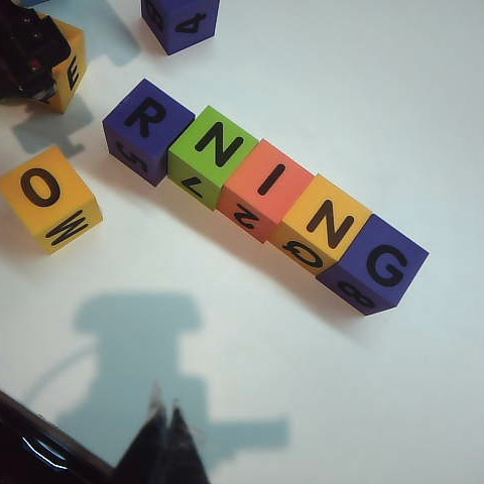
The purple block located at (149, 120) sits 33.7 cm from the camera.
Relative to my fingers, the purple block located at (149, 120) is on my left.
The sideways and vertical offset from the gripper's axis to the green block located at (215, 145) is 0.7 cm right and 3.3 cm down.
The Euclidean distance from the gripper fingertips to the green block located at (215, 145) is 25.8 cm.
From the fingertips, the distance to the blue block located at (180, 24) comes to 36.6 cm.
